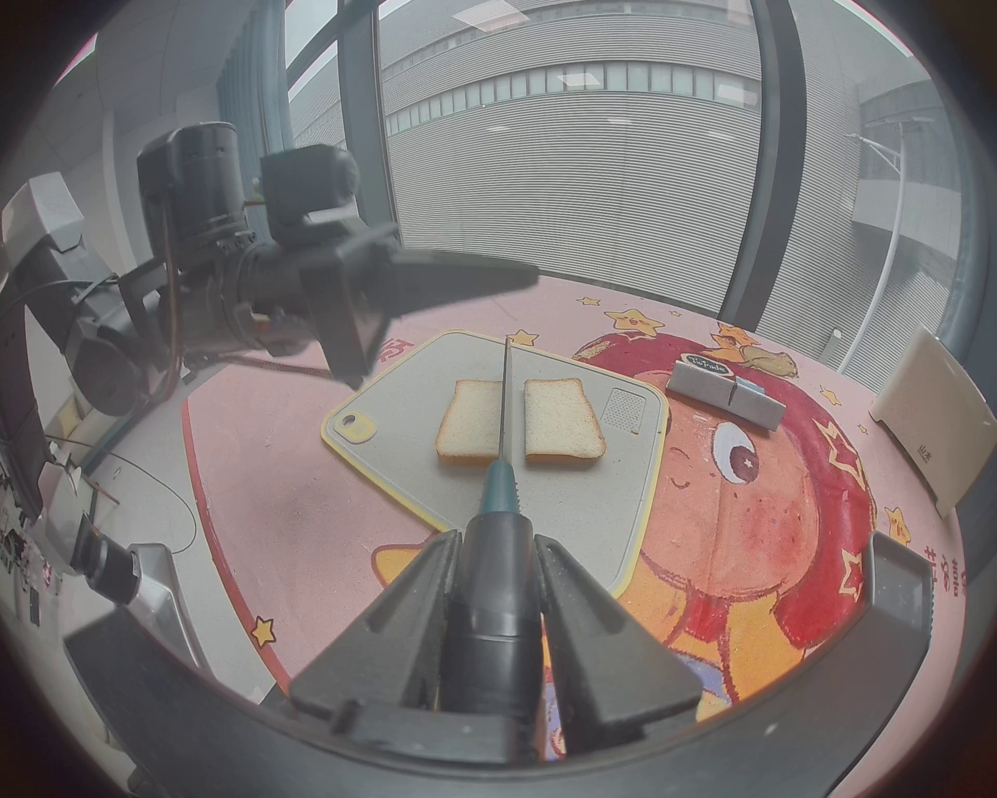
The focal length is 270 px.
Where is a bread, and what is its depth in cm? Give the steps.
Location: (561, 417)
Endpoints: (524, 421), (597, 420)
Size in pixels = √((597 - 524)² + (421 - 420)²) = 73 px
Real size ≈ 5.5 cm
Distance from the camera = focal length · real size / size in pixels = 270 · 5.5 / 73 = 20.3 cm
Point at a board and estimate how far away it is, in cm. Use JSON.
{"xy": [592, 508], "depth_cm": 15.6}
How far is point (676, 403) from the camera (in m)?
0.225
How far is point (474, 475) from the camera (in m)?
0.178
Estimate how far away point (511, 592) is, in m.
0.061
